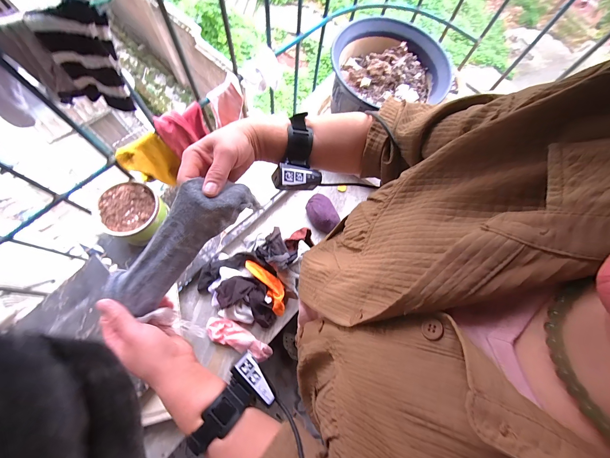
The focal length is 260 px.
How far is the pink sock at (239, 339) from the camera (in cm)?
60.8
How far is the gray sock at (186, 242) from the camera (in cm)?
31.8
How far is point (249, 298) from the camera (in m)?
0.578
